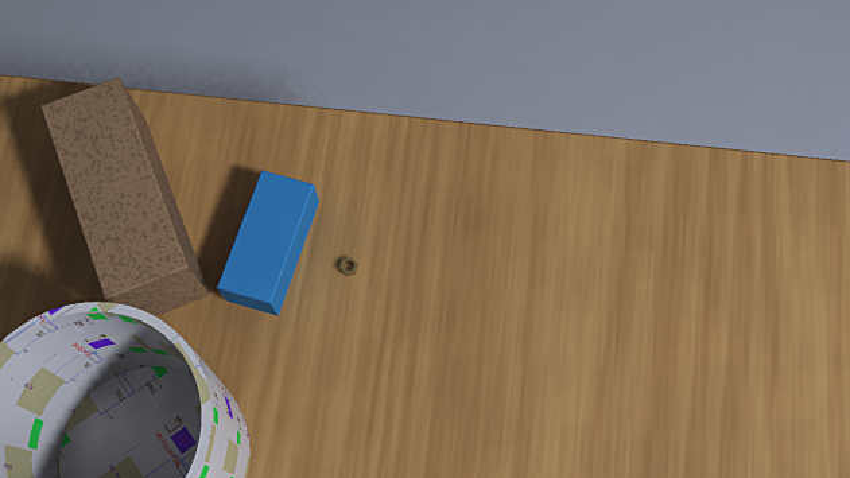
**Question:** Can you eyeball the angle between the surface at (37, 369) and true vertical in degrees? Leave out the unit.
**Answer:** 1

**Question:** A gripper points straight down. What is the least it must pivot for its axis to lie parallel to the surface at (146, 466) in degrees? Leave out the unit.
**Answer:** 90

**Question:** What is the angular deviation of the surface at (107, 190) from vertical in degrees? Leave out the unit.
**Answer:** 90

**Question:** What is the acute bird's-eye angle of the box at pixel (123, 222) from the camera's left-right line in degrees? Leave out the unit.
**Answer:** 67

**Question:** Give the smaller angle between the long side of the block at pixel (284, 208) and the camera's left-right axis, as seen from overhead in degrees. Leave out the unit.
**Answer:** 73

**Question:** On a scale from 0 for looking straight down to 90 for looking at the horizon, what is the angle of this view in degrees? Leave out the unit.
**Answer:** 19

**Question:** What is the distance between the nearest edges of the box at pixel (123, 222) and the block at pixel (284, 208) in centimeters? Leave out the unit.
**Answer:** 1.0

